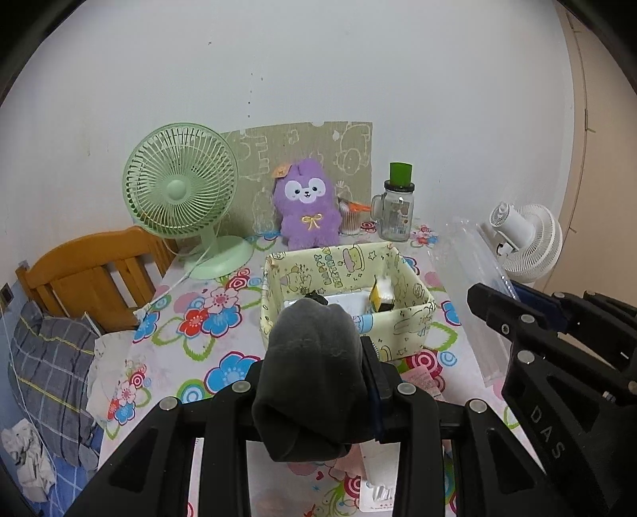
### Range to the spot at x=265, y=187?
0.587 m

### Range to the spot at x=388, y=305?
0.302 m

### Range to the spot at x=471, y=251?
0.131 m

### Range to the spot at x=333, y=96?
0.477 m

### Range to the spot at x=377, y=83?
0.464 m

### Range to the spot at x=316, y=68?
0.425 m

